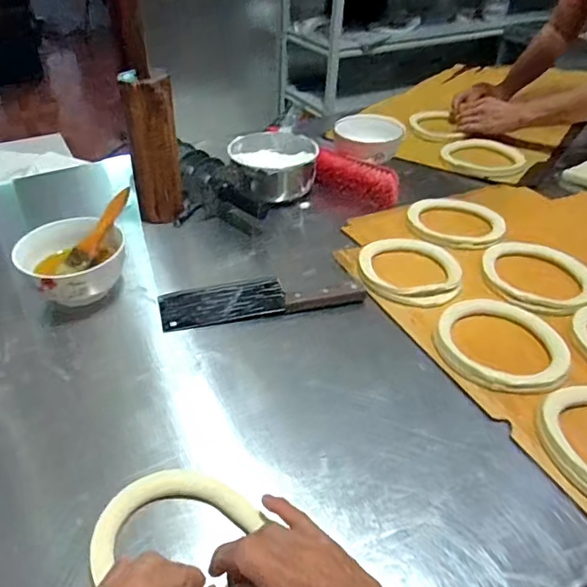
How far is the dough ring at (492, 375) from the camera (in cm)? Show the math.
Edges: (436, 325), (569, 370)
Real size ≈ 16.9 cm
Apparent size = √((569 − 436)² + (370 − 325)²) = 140 px
Focal length ≈ 510 px
Depth = focal length × real size / apparent size = 510 × 16.9 / 140 = 61.6 cm
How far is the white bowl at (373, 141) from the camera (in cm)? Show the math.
Edges: (332, 138), (404, 137)
Real size ≈ 14.5 cm
Apparent size = √((404 − 332)² + (138 − 137)²) = 72 px
Depth = focal length × real size / apparent size = 510 × 14.5 / 72 = 102.7 cm
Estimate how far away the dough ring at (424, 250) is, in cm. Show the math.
Edges: (359, 272), (462, 272)
Real size ≈ 15.4 cm
Apparent size = 462 − 359 = 103 px
Depth = focal length × real size / apparent size = 510 × 15.4 / 103 = 76.3 cm
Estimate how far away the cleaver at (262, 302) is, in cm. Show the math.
Edges: (159, 314), (357, 284)
Real size ≈ 28.3 cm
Apparent size = √((357 − 159)² + (314 − 284)²) = 200 px
Depth = focal length × real size / apparent size = 510 × 28.3 / 200 = 72.2 cm
